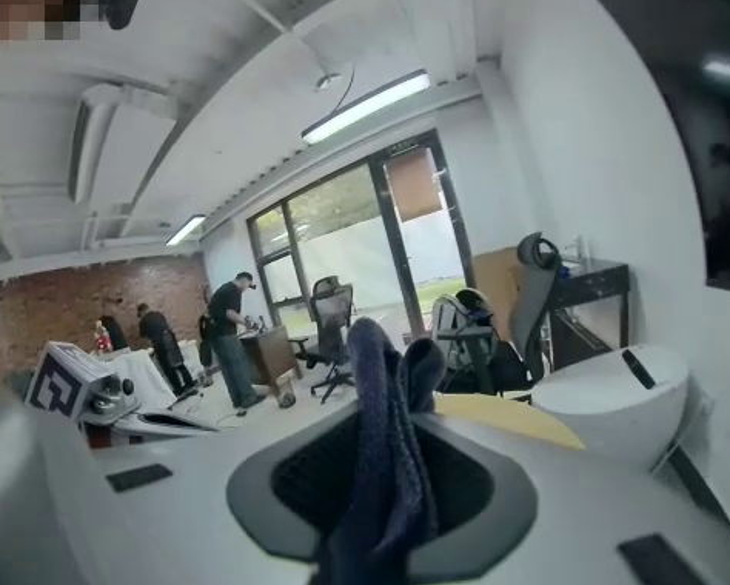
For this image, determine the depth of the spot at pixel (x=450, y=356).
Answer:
Around 107 centimetres.
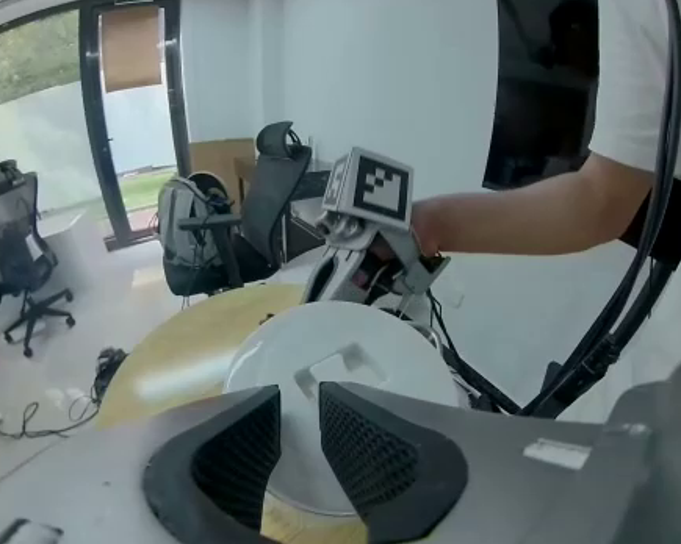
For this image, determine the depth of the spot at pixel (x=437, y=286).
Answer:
Around 116 centimetres.
